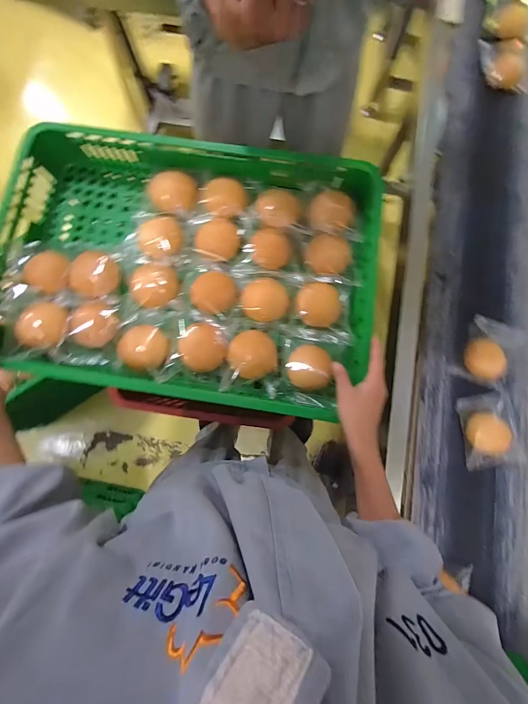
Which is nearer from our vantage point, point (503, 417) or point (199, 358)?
point (199, 358)

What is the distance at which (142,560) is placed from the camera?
0.253m

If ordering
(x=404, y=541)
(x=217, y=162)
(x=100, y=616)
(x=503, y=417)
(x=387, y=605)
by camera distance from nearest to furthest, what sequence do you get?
(x=100, y=616) < (x=387, y=605) < (x=404, y=541) < (x=217, y=162) < (x=503, y=417)

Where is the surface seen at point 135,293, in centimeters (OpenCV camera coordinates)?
(-21.7, -10.4, 51.5)

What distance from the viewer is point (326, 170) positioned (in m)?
0.517

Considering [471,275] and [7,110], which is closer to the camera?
[471,275]

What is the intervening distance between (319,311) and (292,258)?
0.104m

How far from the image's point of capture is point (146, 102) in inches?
47.97

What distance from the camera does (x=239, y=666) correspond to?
0.371 ft

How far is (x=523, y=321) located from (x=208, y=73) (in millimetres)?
886

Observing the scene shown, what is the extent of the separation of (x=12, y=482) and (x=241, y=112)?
839mm

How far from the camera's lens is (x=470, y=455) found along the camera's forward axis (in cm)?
69.0

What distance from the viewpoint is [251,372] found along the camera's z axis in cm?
51.1

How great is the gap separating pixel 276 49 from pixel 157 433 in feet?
4.657

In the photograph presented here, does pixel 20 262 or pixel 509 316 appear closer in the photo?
pixel 20 262

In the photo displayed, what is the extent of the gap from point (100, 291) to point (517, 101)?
3.483 feet

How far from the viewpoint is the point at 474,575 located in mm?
657

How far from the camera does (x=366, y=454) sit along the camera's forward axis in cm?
41.5

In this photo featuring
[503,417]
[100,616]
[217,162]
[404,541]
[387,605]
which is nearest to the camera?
[100,616]

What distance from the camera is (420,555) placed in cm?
39.4

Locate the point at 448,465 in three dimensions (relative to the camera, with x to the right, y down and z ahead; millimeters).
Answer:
(379, 224, 697)

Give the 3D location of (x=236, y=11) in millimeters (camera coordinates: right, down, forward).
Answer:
(-29, -361, 291)

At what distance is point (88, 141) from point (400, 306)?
0.721 m
